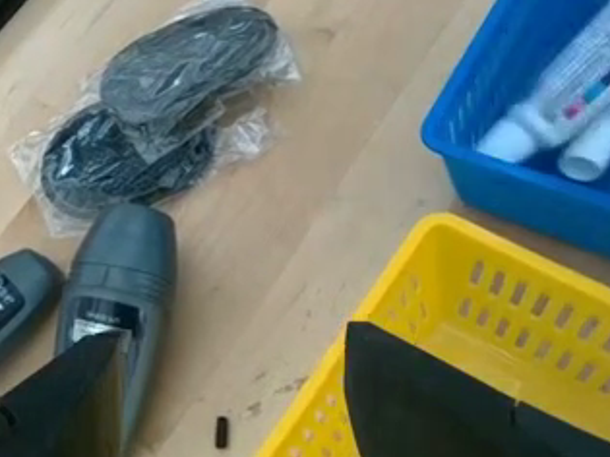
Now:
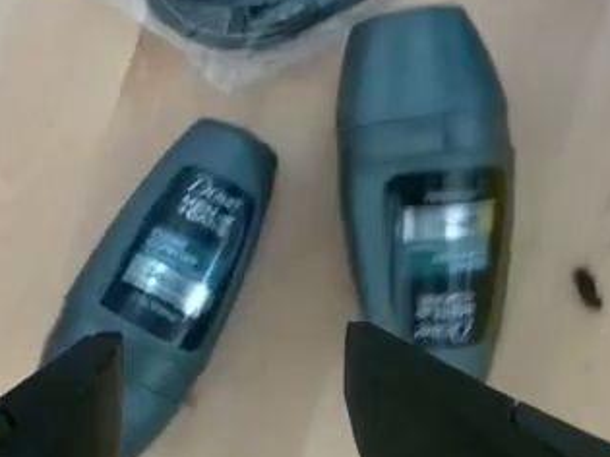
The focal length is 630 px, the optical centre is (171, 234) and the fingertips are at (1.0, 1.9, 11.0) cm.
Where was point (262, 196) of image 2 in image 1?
[34, 301]
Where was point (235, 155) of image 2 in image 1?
[34, 274]
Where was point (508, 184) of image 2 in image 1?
[149, 327]
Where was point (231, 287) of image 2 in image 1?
out of view
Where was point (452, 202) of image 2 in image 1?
[99, 321]
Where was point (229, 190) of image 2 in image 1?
[10, 290]
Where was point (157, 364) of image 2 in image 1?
out of view
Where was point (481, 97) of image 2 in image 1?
[159, 267]
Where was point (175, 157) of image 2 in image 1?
out of view
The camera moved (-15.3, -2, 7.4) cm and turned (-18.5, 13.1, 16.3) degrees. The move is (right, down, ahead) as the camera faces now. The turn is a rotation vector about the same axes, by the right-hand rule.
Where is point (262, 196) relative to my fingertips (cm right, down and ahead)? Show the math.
Same point in image 1: (34, 301)
Lens distortion: small
Corrected for the turn = (34, 301) rotated by (18.5, -13.1, -16.3) degrees = (-132, 156)
Parallax in x = -132 - 262 = -394 px
Pixels from centre = -132 - 171 = -303 px
Depth = (focal length * move right - pixels from centre * move ahead) / parallax = (630 * (-15.3) - (-303) * 7.4) / (-394) = (-9639 - (-2242.2)) / (-394) = -7396.8 / (-394) = 18.8 cm
Right of the camera = (x - centre x) * depth / focal length = (262 - 171) * 18.8 / 630 = 2.7 cm
Down from the camera = (y - centre y) * depth / focal length = (196 - 234) * 18.8 / 630 = -1.1 cm
From the fingertips = (right, down, depth) - fingertips = (2.7, -1.1, 18.8) - (1.0, 1.9, 11.0) = (1.7, -3.0, 7.8) cm
Is that point where the fingertips would close? no
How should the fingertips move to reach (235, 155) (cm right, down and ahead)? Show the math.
Same point in image 1: (34, 274)
Lens distortion: small
Corrected for the turn = (34, 274) rotated by (18.5, -13.1, -16.3) degrees = (-144, 127)
Parallax in x = -144 - 235 = -379 px
Pixels from centre = -144 - 171 = -315 px
Depth = (focal length * move right - pixels from centre * move ahead) / parallax = (630 * (-15.3) - (-315) * 7.4) / (-379) = (-9639 - (-2331)) / (-379) = -7308 / (-379) = 19.3 cm
Right of the camera = (x - centre x) * depth / focal length = (235 - 171) * 19.3 / 630 = 2.0 cm
Down from the camera = (y - centre y) * depth / focal length = (155 - 234) * 19.3 / 630 = -2.4 cm
From the fingertips = (right, down, depth) - fingertips = (2.0, -2.4, 19.3) - (1.0, 1.9, 11.0) = (1.0, -4.3, 8.3) cm
Is that point where the fingertips would close? no
